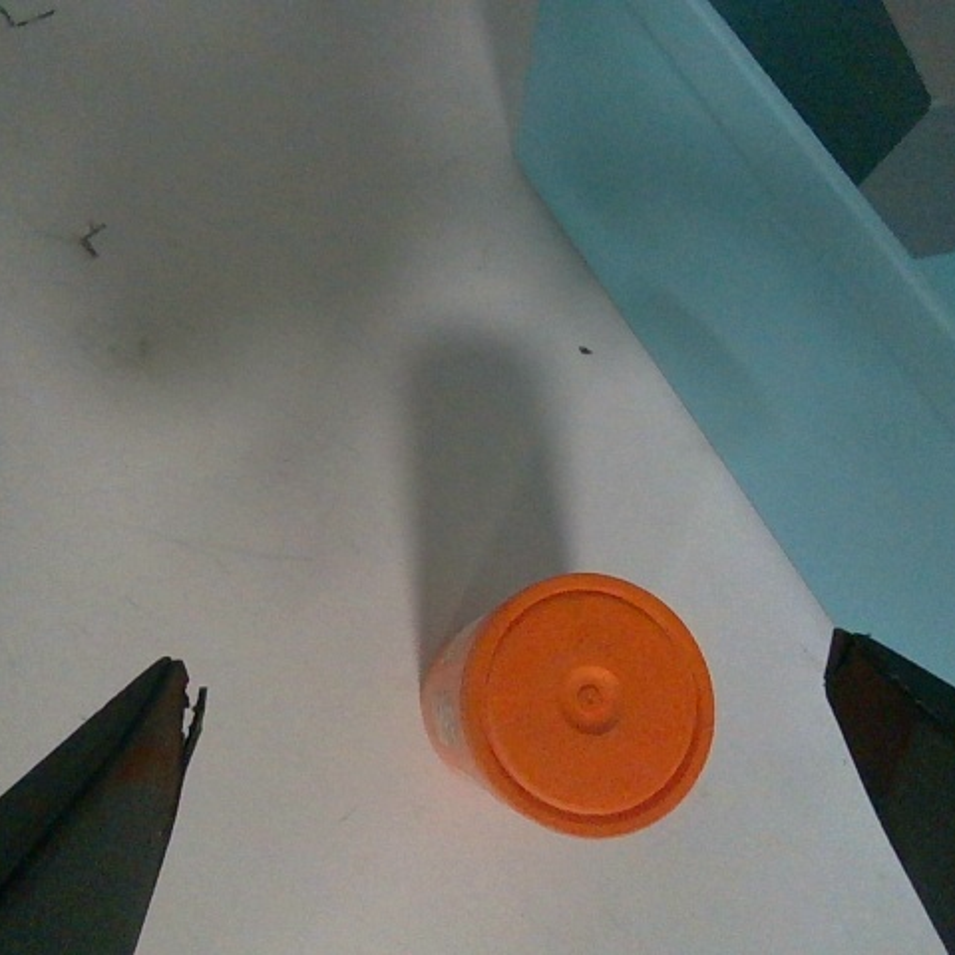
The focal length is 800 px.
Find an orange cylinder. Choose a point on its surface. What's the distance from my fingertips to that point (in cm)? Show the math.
Where the fingertips would meet: at (475, 664), depth ≈ 10.0 cm
Orange cylinder: at (568, 701), depth ≈ 13.7 cm
Ahead = object depth - fingertip depth = 13.7 - 10.0 = 3.7 cm
Right of the fingertips ≈ 1.9 cm
Down from the fingertips ≈ 1.5 cm
Total distance = √(ahead² + right² + down²) = √(3.7² + 1.9² + 1.5²) = 4.4 cm
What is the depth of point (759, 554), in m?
0.234
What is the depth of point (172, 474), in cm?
21.6
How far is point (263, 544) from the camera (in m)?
0.214
